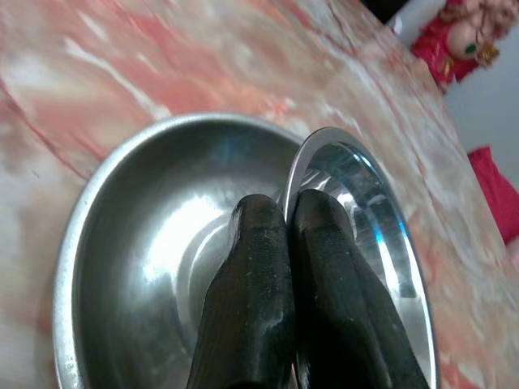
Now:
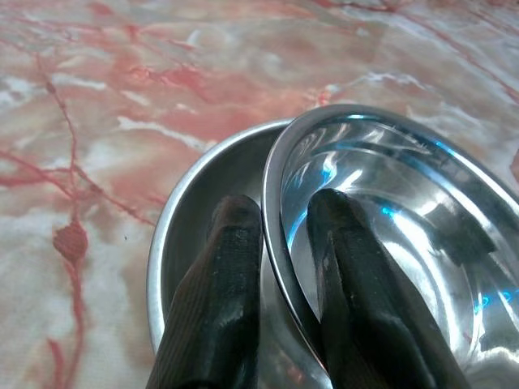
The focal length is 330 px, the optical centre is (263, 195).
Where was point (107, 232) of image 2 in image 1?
[14, 160]
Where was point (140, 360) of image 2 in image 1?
[15, 316]
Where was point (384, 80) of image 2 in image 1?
[334, 114]
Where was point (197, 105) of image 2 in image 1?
[158, 64]
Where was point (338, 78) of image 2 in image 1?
[297, 96]
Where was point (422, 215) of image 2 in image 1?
hidden
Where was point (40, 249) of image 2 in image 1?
out of view
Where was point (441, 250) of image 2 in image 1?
hidden
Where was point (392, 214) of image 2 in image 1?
hidden
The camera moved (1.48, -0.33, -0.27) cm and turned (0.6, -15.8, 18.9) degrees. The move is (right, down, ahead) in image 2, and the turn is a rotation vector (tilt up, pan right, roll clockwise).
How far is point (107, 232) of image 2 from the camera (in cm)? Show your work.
Same point in image 1: (14, 160)
Lens distortion: small
Corrected for the turn = (14, 160) rotated by (-0.6, 15.8, -18.9) degrees = (136, 225)
Shift in x = 136 - 107 = 29 px
Pixels from centre = 136 - 263 = -127 px
Depth = (focal length * move right - pixels from centre * move ahead) / shift = (330 * 1.48 - (-127) * (-0.27)) / 29 = (488.4 - 34.29) / 29 = 454.11 / 29 = 15.7 cm
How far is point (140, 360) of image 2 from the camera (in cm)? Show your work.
Same point in image 1: (15, 316)
Lens distortion: small
Corrected for the turn = (15, 316) rotated by (-0.6, 15.8, -18.9) degrees = (177, 355)
Shift in x = 177 - 140 = 37 px
Pixels from centre = 177 - 263 = -86 px
Depth = (focal length * move right - pixels from centre * move ahead) / shift = (330 * 1.48 - (-86) * (-0.27)) / 37 = (488.4 - 23.22) / 37 = 465.18 / 37 = 12.6 cm
